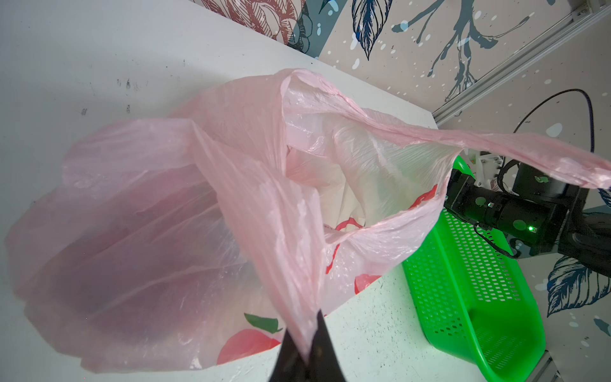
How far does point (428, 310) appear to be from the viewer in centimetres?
35.8

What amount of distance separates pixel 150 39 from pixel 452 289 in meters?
0.570

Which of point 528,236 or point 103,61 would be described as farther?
point 528,236

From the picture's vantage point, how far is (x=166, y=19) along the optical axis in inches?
13.82

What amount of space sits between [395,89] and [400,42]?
6.11 inches

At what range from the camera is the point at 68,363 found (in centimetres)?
16.7

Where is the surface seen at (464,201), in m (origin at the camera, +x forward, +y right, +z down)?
(0.386, 0.288, 0.025)

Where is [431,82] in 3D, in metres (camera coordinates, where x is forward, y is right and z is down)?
(0.703, 0.417, -0.317)

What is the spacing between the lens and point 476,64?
0.662m

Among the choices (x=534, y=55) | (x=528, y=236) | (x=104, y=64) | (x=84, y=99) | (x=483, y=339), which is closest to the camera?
(x=84, y=99)

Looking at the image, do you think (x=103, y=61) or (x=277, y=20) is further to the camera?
(x=277, y=20)

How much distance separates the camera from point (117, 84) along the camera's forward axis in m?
0.272

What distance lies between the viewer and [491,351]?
0.354m

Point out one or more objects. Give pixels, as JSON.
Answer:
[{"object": "pale pink plastic bag", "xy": [149, 231]}]

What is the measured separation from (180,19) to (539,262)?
1006 mm

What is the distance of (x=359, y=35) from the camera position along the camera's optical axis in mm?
530

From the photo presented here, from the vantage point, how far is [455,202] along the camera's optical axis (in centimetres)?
38.4
